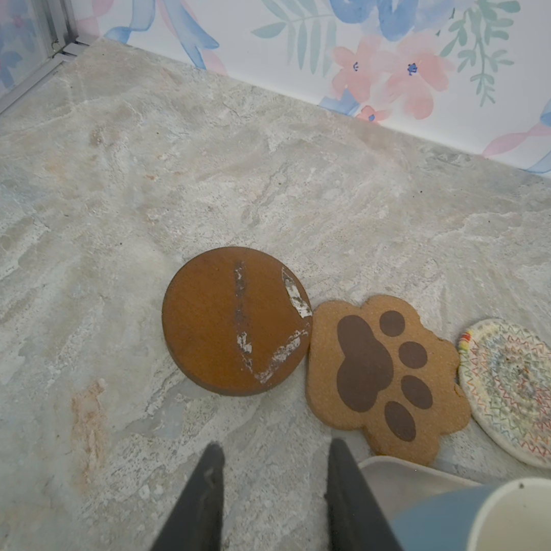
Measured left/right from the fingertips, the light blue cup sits 4.1 in right.
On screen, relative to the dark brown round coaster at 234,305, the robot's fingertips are lower.
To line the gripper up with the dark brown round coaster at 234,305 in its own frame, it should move 0.9 in left and 2.0 in down.
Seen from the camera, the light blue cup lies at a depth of 5.6 in.
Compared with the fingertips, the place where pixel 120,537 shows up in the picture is lower.
